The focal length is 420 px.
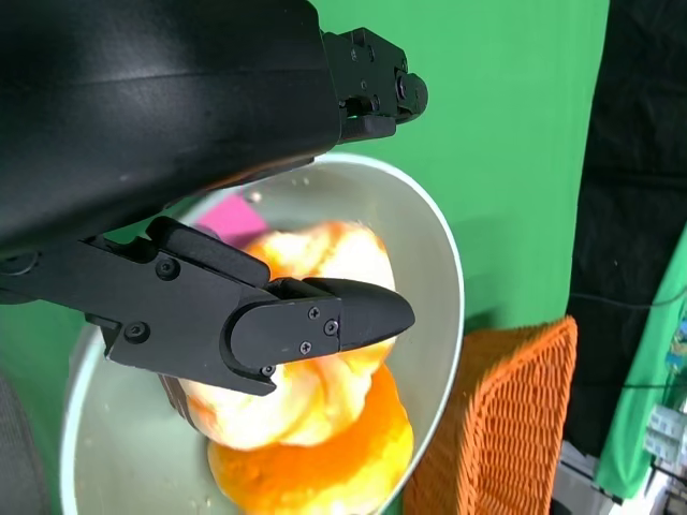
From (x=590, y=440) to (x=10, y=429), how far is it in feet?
3.825

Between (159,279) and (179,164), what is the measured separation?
0.110 feet

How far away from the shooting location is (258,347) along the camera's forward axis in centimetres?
11.5

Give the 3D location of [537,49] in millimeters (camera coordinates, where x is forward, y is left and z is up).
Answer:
(413, -186, 208)

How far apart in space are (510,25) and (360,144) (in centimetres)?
20.7

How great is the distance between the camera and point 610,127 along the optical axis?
730 mm

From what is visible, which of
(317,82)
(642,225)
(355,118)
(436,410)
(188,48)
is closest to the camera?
(188,48)

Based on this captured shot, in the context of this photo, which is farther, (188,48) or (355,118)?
(355,118)

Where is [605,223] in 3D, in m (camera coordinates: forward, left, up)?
(0.778, -0.478, 0.065)

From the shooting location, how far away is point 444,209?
14.65 inches

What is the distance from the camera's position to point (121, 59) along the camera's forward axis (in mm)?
65

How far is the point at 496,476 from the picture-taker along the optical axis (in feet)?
1.624

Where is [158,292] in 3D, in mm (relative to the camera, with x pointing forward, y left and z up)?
(96, 44, -8)

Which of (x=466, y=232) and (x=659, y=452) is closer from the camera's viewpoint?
(x=466, y=232)

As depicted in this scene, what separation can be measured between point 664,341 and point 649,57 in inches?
19.75

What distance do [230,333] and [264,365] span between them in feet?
0.051

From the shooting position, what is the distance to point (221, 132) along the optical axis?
0.077 metres

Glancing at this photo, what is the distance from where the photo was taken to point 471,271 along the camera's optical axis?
1.372ft

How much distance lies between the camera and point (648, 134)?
2.249 ft

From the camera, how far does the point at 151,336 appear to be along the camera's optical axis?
97mm

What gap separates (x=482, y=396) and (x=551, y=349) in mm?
170

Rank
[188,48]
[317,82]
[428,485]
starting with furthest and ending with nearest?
[428,485], [317,82], [188,48]

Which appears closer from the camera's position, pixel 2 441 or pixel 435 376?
pixel 435 376
